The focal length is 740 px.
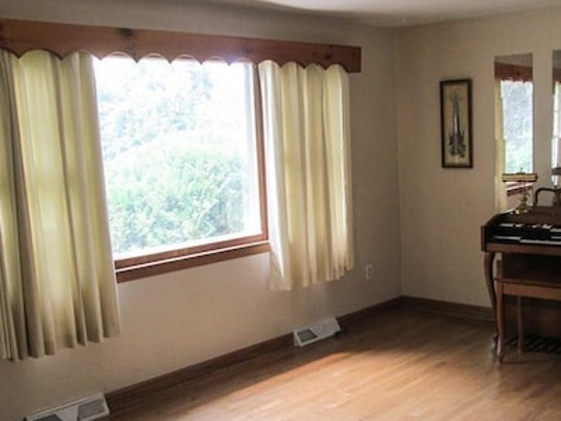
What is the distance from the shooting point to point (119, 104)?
417cm

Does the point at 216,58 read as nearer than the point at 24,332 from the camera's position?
No

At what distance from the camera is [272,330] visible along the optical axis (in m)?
4.96

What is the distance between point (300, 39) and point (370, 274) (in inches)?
73.7

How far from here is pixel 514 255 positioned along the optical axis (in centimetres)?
485

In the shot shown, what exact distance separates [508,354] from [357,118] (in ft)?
6.75

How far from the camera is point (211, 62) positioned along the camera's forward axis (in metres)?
4.54

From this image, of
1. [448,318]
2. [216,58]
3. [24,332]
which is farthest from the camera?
[448,318]

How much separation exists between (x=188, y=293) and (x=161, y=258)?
0.28m

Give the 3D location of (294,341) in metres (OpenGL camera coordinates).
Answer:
(0.10, -0.90, -5.05)

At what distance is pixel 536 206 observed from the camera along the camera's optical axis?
4.95 m

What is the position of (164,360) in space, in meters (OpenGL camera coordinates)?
(-0.68, -0.88, -4.36)

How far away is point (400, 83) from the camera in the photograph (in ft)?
19.1

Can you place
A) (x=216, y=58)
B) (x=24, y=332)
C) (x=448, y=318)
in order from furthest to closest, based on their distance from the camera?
(x=448, y=318) → (x=216, y=58) → (x=24, y=332)

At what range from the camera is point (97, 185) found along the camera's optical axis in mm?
3882

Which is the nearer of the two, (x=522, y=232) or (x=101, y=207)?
(x=101, y=207)

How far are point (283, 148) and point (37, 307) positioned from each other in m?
1.85

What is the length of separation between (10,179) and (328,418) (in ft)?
6.34

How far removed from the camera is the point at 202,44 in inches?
171

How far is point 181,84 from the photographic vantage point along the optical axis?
14.6ft

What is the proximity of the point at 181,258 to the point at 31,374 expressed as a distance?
105 cm

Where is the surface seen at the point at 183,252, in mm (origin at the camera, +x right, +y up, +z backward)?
(-569, -251, -4441)
